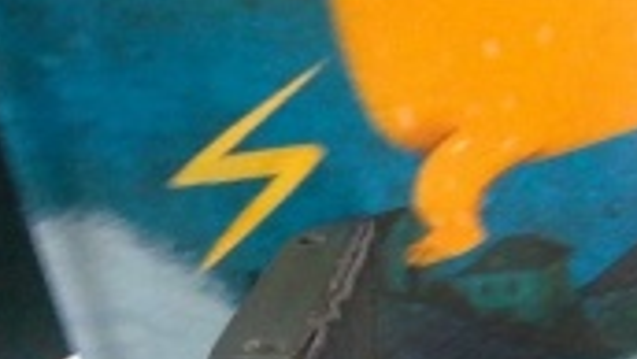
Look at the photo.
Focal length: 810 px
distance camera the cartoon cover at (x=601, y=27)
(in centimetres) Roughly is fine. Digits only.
10
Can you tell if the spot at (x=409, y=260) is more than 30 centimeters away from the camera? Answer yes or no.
No
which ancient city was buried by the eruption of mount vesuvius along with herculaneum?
that was pompeii, buried in 79 ad.
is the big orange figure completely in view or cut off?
it's cut off by the edge of the photo.
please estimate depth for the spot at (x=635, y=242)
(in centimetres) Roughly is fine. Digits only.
12
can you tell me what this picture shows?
it's a close-up of a painted illustration with a yellow lightning bolt and part of a big orange figure against a blue background, with dark shapes along the bottom.
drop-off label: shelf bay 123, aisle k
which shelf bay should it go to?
shelf bay 123
